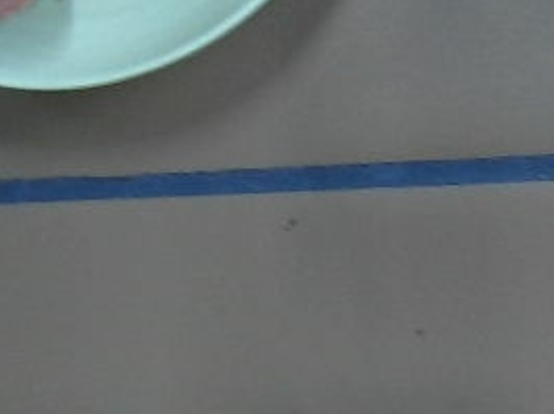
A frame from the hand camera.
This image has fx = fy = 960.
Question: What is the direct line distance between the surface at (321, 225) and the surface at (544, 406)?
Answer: About 109 millimeters

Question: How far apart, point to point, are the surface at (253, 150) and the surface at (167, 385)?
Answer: About 97 millimeters

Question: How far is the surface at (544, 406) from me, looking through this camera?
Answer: About 339 millimeters

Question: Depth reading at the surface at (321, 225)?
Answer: About 372 millimeters

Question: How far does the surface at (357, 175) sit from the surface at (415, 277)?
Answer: About 45 millimeters

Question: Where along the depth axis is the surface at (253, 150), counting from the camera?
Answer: About 383 millimeters

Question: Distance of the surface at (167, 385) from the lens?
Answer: About 379 millimeters

